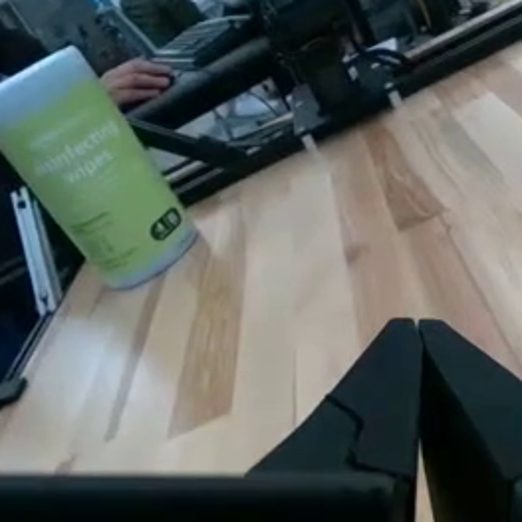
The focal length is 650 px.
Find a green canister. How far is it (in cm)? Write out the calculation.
Location: (52, 122)
Edge pixels: (20, 73), (154, 274)
Apparent size = √((154 - 20)² + (274 - 73)²) = 242 px
Actual size ≈ 21.1 cm
Depth = focal length × actual size / apparent size = 650 × 21.1 / 242 = 56.7 cm
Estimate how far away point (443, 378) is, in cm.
8.2
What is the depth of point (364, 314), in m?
0.411
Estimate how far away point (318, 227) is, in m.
0.550
